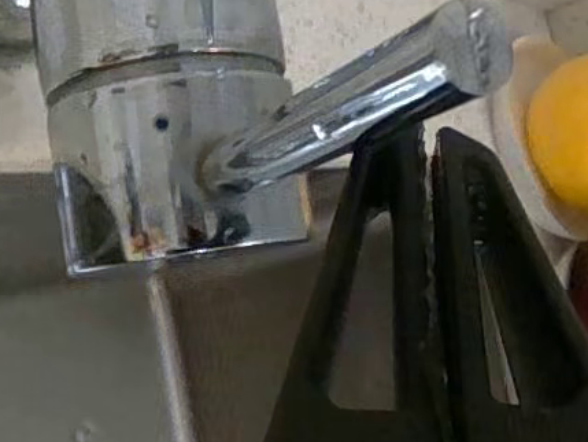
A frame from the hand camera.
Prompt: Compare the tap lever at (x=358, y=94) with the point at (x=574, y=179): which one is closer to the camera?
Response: That's the tap lever at (x=358, y=94).

